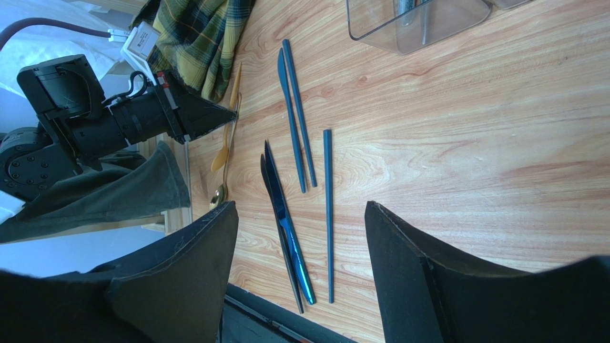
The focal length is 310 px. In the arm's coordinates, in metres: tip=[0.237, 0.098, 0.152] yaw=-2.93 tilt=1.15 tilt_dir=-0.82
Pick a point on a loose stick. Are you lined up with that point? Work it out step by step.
Loose stick: at (329, 214)
Where the gripper would land if lowered straight down: (439, 193)
Offset right in the picture ≈ -0.119 m
Offset up in the picture ≈ -0.027 m
Picture right, in the arm's axes = (cos(yaw), sin(yaw)) = (cos(-2.93), sin(-2.93)) = (-0.978, -0.210)
Picture up, in the arm's axes = (-sin(yaw), cos(yaw)) = (0.210, -0.978)
Move = offset right × picture right + offset up × picture up = -0.119 × (-0.978, -0.210) + (-0.027) × (0.210, -0.978) = (0.111, 0.051) m
Goal = tip + move = (0.237, 0.098) + (0.111, 0.051) = (0.348, 0.149) m
Length of the move = √(0.111² + 0.051²) = 0.122 m
Lined up (within 0.02 m)? 0.122 ≥ 0.02, so no
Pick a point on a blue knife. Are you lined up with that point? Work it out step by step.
Blue knife: at (287, 221)
Where the gripper would land if lowered straight down: (439, 193)
Offset right in the picture ≈ -0.195 m
Offset up in the picture ≈ -0.043 m
Picture right, in the arm's axes = (cos(yaw), sin(yaw)) = (cos(-2.93), sin(-2.93)) = (-0.978, -0.210)
Picture up, in the arm's axes = (-sin(yaw), cos(yaw)) = (0.210, -0.978)
Move = offset right × picture right + offset up × picture up = -0.195 × (-0.978, -0.210) + (-0.043) × (0.210, -0.978) = (0.182, 0.083) m
Goal = tip + move = (0.237, 0.098) + (0.182, 0.083) = (0.419, 0.181) m
Length of the move = √(0.182² + 0.083²) = 0.200 m
Lined up (within 0.02 m)? 0.200 ≥ 0.02, so no
